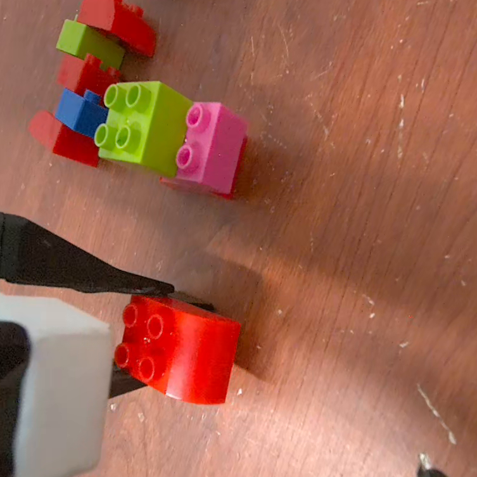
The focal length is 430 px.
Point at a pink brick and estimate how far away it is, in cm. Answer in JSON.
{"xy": [216, 145], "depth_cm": 17.5}
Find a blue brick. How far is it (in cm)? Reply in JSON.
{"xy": [78, 113], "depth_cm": 25.8}
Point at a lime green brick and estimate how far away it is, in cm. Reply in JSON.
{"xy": [147, 133], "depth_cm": 16.8}
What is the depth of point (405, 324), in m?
0.150
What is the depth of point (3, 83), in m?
0.420
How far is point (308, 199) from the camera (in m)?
0.182
